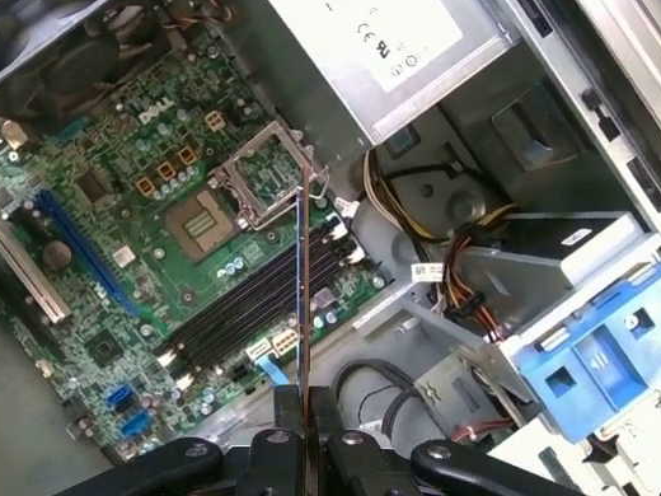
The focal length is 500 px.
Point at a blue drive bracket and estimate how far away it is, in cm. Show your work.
Position in the image: (617, 350)
Endpoints: (586, 307), (645, 390)
Apparent size = sqrt((645 - 586)^2 + (390 - 307)^2) = 102 px
Real size ≈ 4.5 cm
Depth = focal length * real size / apparent size = 500 * 4.5 / 102 = 22.1 cm
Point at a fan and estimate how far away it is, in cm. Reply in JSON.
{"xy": [71, 32], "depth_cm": 21.9}
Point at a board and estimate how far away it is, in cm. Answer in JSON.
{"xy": [125, 171], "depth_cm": 35.9}
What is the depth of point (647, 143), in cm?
21.2
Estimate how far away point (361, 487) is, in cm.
9.4
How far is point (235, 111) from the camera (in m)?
0.358
